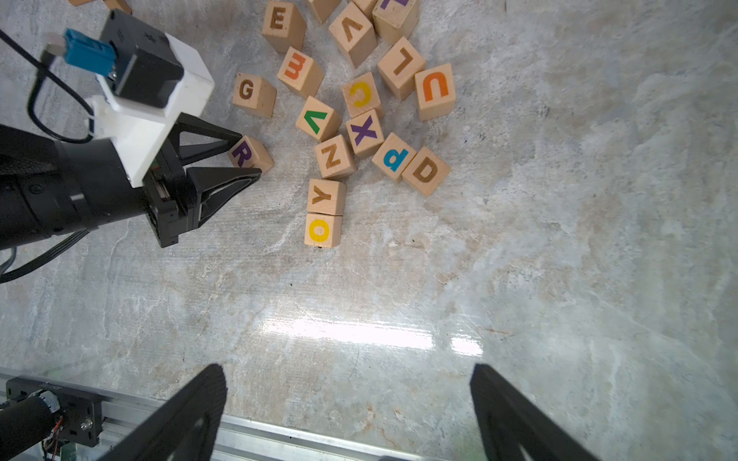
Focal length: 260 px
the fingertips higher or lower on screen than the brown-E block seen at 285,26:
lower
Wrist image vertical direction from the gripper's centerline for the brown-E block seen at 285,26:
up
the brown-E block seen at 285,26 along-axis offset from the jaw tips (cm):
24.0
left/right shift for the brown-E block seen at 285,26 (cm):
left: 6.8
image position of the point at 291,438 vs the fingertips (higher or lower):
lower
